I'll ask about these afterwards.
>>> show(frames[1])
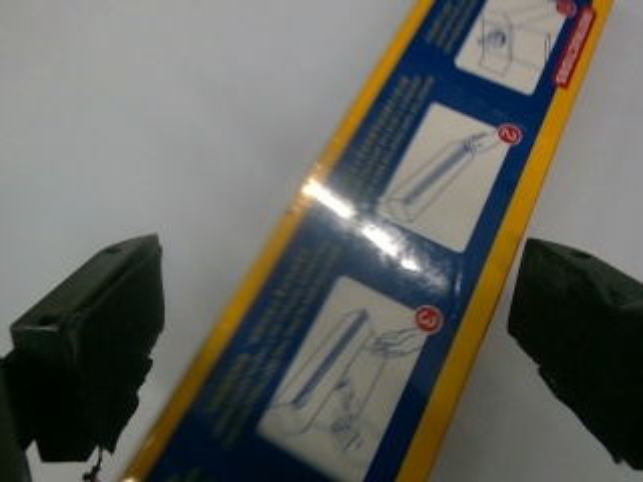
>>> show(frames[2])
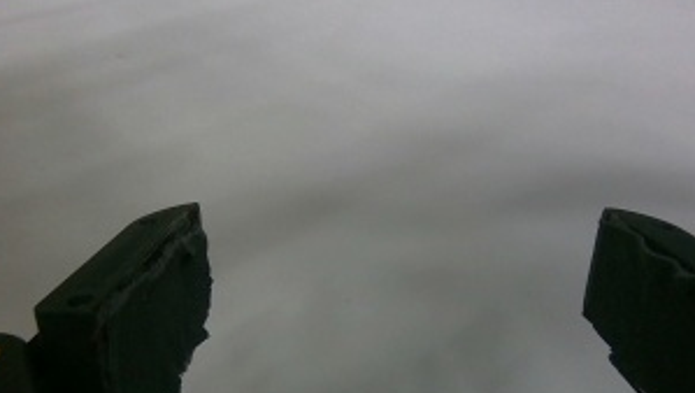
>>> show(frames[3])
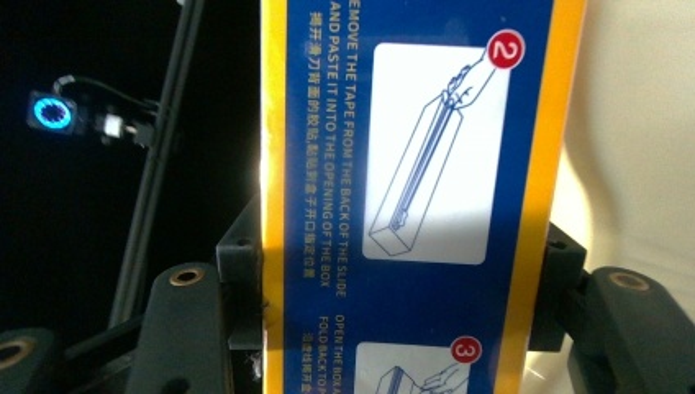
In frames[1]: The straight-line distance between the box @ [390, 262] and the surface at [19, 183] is 150 millimeters.
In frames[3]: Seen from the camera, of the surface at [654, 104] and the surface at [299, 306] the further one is the surface at [654, 104].
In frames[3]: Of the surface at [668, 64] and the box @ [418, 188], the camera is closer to the box @ [418, 188].
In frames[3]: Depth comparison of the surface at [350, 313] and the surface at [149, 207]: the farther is the surface at [149, 207].
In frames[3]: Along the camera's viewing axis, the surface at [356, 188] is 69 millimeters out.
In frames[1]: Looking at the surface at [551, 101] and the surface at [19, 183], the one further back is the surface at [19, 183].
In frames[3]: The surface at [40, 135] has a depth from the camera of 688 millimeters.
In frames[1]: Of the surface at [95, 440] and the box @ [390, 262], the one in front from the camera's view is the surface at [95, 440].
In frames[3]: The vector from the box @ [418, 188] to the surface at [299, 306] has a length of 35 millimeters.
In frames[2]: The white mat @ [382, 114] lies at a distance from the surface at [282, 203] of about 92 millimeters.
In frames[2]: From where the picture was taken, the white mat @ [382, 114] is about 295 millimeters away.
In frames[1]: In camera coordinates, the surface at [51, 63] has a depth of 185 millimeters.
